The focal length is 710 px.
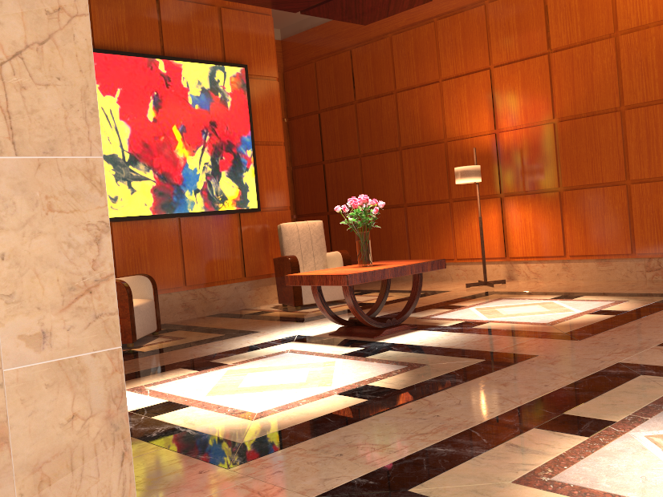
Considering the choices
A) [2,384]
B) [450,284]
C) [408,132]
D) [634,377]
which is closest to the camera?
[2,384]

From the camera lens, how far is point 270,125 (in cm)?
867

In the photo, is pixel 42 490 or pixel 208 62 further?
pixel 208 62

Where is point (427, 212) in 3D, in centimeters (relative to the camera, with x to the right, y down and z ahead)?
(131, -50, 973)

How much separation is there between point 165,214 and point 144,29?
6.51 ft

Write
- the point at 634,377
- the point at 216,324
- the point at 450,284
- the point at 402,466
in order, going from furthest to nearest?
the point at 450,284 → the point at 216,324 → the point at 634,377 → the point at 402,466

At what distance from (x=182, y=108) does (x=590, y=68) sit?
453 cm

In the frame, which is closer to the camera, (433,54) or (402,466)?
(402,466)

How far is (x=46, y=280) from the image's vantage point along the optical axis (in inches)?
82.3

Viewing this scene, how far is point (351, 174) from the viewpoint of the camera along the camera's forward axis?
35.2 ft

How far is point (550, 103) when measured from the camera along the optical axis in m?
8.25

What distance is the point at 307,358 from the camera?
4930 mm

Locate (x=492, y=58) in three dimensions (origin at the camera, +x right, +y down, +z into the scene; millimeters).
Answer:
(1991, -2349, 8755)

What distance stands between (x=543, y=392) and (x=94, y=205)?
2.35 meters

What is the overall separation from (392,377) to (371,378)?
0.12 m

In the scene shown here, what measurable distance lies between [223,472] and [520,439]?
1173 mm

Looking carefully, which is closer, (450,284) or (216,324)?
(216,324)

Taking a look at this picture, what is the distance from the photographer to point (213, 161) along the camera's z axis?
8011 mm

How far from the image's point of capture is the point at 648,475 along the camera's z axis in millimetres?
2346

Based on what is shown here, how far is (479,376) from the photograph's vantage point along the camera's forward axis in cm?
395

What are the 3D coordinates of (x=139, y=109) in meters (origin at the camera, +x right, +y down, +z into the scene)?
(-2.00, -1.45, 7.41)

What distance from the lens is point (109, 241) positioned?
2225mm

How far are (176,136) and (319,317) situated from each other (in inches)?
101
